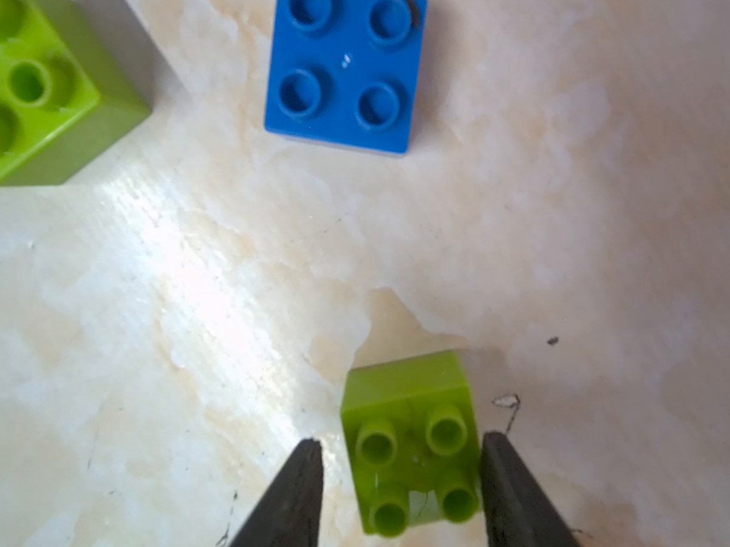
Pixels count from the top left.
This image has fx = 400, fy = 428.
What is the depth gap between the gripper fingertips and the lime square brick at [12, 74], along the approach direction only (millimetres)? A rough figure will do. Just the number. 23
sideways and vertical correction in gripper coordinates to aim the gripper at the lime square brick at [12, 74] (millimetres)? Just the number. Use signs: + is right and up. [-80, 78]
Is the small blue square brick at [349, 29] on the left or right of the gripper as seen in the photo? left
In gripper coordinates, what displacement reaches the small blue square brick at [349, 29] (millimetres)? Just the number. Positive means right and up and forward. [-12, 86, 33]
